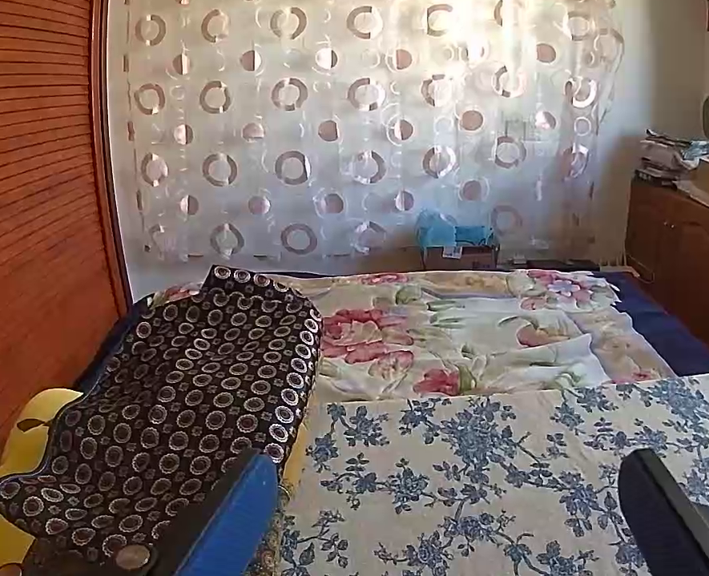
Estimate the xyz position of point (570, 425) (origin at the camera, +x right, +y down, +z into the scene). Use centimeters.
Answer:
(19.2, 12.4, 40.5)

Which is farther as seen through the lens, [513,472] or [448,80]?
[448,80]

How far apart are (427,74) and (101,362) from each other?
64.58 inches

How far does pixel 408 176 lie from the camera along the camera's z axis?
2090 millimetres

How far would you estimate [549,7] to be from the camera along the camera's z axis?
1802 millimetres

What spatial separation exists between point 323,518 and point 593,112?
2.163 m

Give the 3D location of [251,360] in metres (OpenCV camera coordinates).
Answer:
(-0.085, 0.057, 0.394)

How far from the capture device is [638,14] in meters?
1.770

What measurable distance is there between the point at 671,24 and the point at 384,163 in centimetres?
155.5

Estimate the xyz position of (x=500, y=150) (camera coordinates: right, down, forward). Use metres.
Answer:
(0.615, -0.610, 2.042)

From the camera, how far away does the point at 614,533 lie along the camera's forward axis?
281 mm

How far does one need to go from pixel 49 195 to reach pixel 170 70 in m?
1.249

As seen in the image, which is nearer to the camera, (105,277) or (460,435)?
(460,435)

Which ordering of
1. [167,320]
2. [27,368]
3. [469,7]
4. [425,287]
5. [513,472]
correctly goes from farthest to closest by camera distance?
[469,7]
[425,287]
[27,368]
[167,320]
[513,472]

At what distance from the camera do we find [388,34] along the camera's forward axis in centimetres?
188.5

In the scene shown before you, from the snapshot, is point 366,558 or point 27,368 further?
point 27,368

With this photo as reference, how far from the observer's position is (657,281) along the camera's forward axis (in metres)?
1.898

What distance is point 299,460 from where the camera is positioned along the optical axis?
395mm

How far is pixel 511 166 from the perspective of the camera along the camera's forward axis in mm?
2062

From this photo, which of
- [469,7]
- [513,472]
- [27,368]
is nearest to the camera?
[513,472]

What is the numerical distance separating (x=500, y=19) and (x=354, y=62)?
64.9 centimetres

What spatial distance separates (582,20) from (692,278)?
48.74 inches

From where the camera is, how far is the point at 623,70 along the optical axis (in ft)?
6.163
